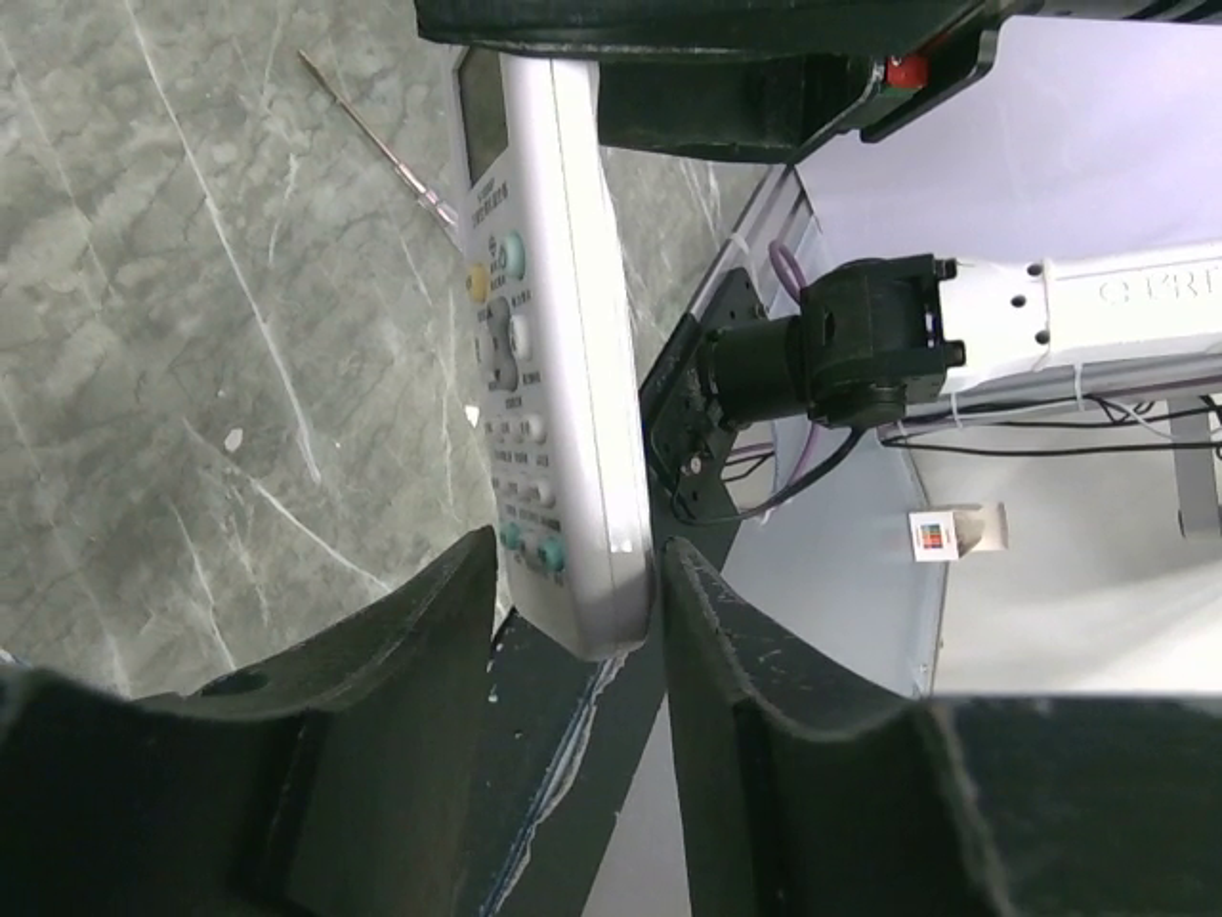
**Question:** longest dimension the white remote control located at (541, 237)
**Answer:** That's around 0.100 m.

